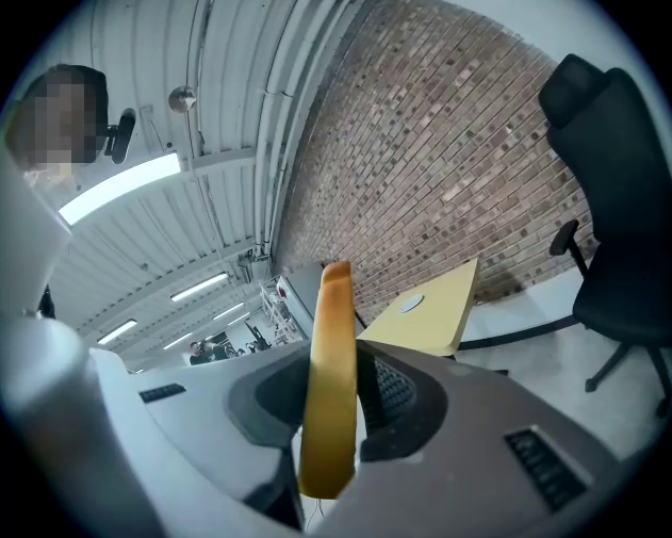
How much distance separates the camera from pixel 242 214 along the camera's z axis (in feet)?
8.333

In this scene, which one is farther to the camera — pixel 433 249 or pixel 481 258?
pixel 433 249

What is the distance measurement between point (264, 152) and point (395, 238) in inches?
61.26

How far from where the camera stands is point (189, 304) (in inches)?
151.90

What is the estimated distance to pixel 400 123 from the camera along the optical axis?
779 millimetres

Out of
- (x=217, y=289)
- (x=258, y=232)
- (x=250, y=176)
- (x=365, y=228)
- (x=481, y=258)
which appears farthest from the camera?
(x=217, y=289)

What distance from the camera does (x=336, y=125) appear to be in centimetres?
111.2

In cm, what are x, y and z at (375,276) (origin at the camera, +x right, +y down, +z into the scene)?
(39.7, 7.6, 159.8)

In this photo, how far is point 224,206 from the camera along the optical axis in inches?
83.82

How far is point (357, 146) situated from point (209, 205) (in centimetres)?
214.2

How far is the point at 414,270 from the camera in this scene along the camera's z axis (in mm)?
1228

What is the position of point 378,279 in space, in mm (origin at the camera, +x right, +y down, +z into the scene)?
(426, 107, 1584)

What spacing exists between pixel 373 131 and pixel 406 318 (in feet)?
4.084

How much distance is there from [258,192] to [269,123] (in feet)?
2.769

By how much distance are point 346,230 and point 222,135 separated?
69.18 inches

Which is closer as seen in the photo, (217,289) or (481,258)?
(481,258)

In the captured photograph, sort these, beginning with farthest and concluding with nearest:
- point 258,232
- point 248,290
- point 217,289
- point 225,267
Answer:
point 248,290, point 217,289, point 225,267, point 258,232

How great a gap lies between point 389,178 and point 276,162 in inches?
52.07

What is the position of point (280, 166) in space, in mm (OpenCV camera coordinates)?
(-681, -1254, 1725)

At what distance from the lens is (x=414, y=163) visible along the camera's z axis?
862 mm

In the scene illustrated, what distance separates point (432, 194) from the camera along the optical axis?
878 millimetres

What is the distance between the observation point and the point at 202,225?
6.968 feet

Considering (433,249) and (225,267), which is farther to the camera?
(225,267)
